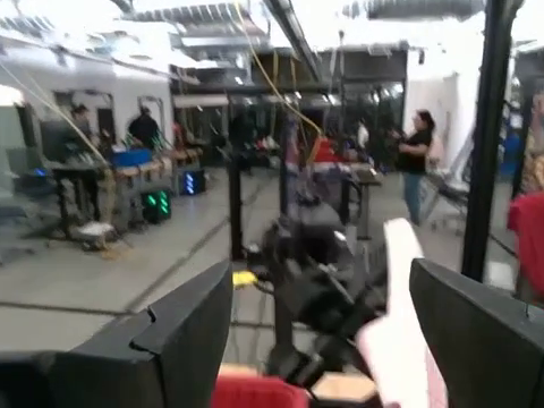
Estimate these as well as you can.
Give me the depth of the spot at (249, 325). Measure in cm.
Depth: 273.4 cm.

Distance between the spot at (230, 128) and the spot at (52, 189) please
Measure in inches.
About 99.2 in, straight-line.

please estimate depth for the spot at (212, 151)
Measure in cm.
578.7 cm, roughly.

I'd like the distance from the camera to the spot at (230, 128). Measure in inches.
Roughly 222.1 in.

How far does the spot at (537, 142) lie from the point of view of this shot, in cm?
365.0 cm, roughly.

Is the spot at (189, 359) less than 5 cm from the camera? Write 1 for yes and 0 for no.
0

